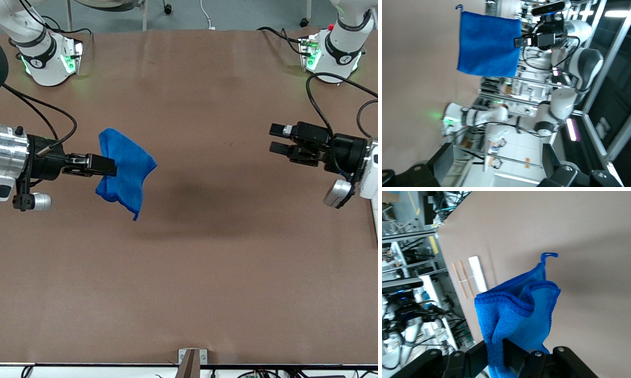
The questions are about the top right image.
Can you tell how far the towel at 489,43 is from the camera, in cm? approx. 42.6 cm
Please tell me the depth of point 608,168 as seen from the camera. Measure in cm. approx. 120.5 cm
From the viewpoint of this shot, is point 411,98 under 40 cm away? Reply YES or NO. NO
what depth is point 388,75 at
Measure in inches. approx. 20.0 in
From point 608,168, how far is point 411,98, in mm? approx. 1464 mm
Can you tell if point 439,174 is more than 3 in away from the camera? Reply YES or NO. YES
